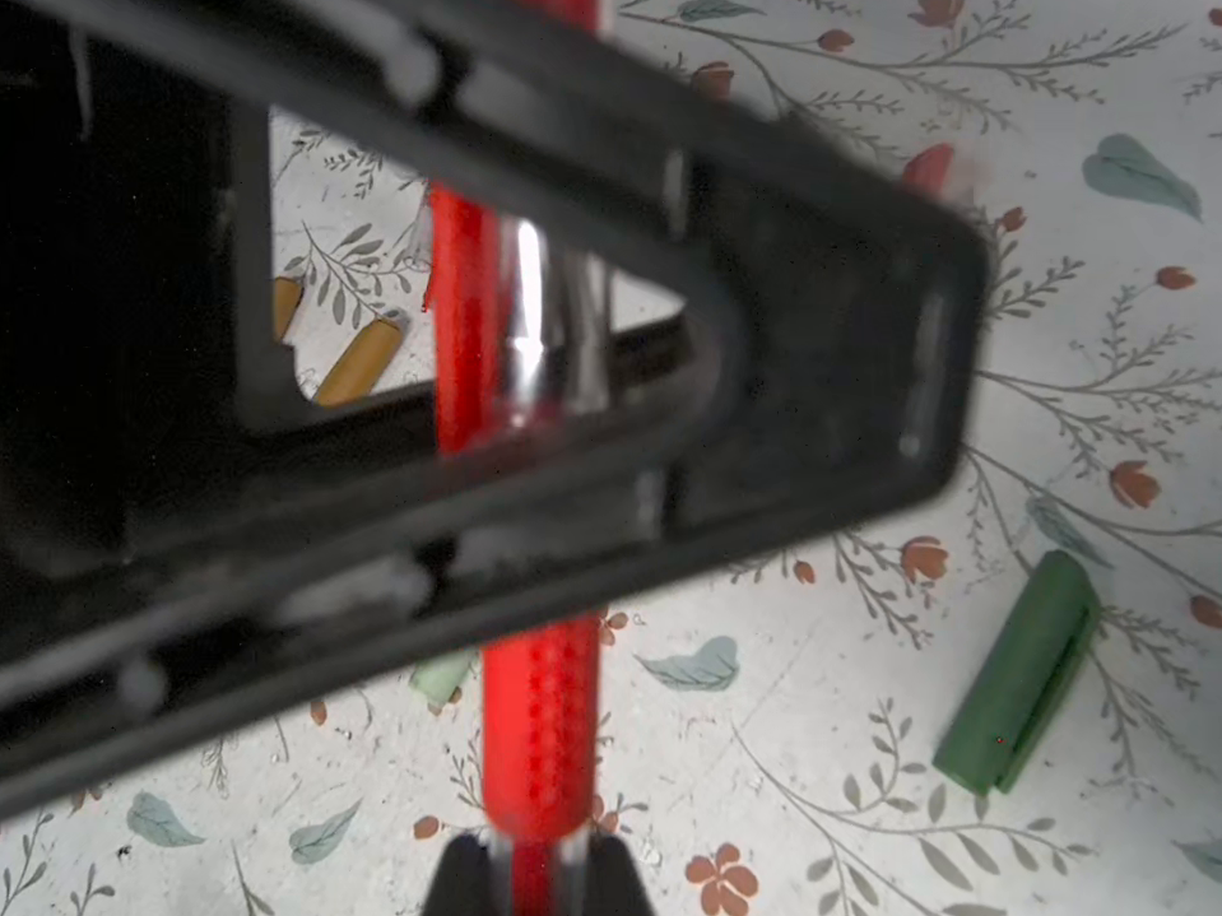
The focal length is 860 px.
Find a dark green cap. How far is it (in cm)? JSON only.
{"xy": [1016, 672], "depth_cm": 20.3}
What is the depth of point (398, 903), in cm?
24.3
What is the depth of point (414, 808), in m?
0.250
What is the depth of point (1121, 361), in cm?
22.7
